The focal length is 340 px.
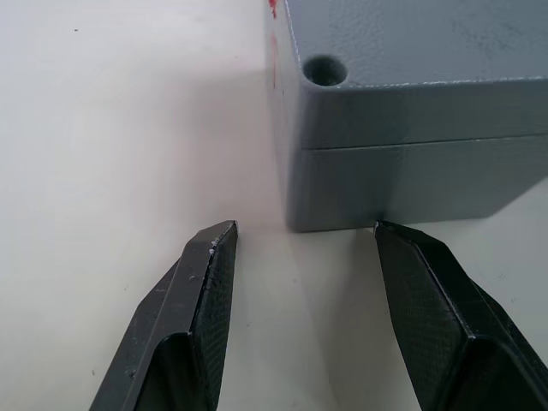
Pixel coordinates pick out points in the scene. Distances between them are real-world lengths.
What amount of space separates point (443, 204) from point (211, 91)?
0.301 ft

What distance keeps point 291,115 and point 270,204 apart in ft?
0.153

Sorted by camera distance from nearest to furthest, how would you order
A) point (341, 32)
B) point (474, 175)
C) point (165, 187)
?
point (341, 32)
point (474, 175)
point (165, 187)

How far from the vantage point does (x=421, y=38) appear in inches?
2.55

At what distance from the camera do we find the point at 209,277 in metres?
0.067

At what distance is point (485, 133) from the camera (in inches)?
2.68

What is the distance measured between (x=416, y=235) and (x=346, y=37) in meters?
0.044

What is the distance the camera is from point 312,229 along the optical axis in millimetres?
93

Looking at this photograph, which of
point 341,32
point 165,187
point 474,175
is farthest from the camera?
point 165,187

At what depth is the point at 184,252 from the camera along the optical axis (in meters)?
0.074

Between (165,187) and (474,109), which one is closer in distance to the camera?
(474,109)

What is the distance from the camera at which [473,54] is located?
6.0 centimetres

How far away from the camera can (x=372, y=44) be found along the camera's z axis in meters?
0.061

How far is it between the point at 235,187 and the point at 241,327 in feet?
0.143

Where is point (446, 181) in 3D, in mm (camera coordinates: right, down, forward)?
(43, -6, 84)

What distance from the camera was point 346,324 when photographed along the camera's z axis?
0.092m

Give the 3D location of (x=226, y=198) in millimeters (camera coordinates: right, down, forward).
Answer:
(-15, -2, 109)

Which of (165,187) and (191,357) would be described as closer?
(191,357)

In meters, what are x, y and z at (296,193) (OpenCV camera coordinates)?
(0.006, -0.003, 0.085)

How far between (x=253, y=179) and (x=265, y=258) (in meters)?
0.027

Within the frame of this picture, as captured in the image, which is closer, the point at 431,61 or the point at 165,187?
the point at 431,61

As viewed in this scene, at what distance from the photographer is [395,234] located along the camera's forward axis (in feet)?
0.256

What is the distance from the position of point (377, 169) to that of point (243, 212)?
0.151ft
